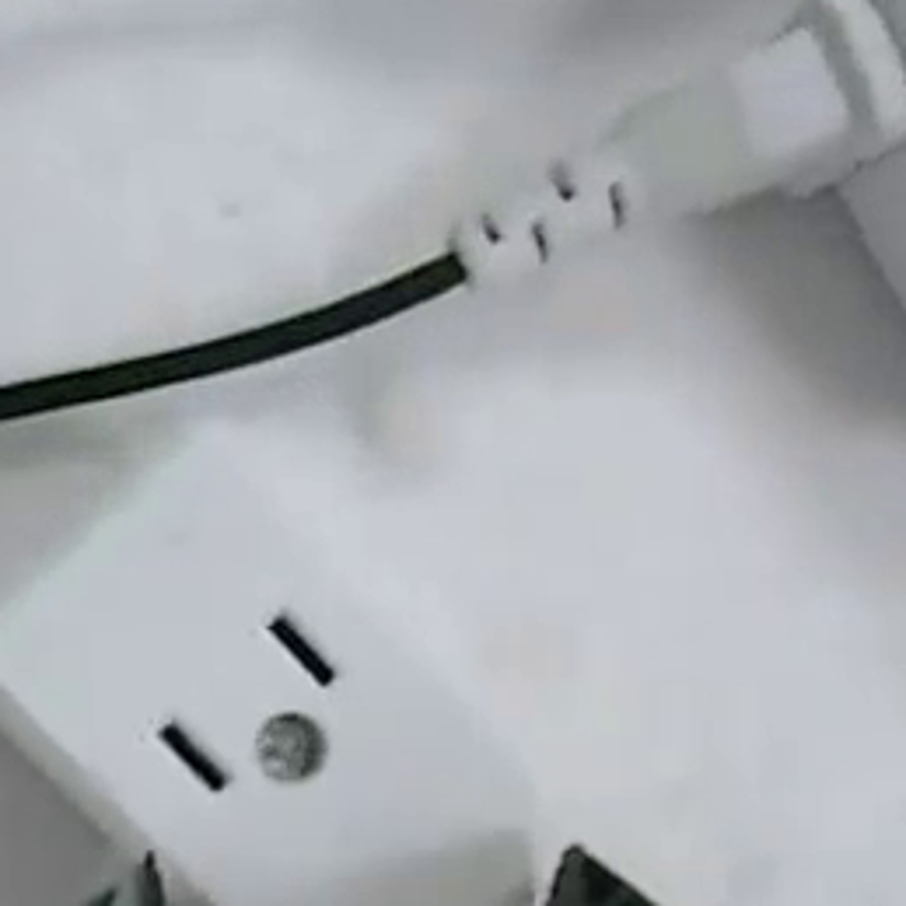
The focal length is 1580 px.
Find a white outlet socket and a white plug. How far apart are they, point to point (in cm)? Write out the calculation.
White outlet socket: at (257, 715), depth ≈ 13.4 cm
White plug: at (781, 103), depth ≈ 14.7 cm
Offset in the image plane ≈ 7.4 cm
Depth offset = 14.7 - 13.4 = 1.3 cm
Distance = √(offset in the image plane² + depth offset²) = √(7.4² + 1.3²) = 7.5 cm
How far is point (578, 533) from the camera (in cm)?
16.0
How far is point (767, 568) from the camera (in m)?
0.162
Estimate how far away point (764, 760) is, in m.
0.159
